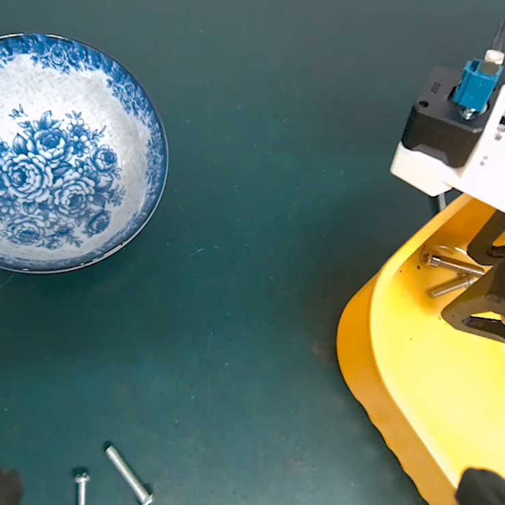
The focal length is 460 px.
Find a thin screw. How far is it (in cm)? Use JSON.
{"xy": [138, 486], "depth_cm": 22.9}
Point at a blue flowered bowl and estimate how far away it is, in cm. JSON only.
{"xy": [33, 136], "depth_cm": 25.8}
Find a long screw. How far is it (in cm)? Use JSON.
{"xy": [83, 475], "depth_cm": 22.6}
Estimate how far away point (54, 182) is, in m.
0.258
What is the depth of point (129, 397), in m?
0.244
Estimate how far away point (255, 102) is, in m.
0.325
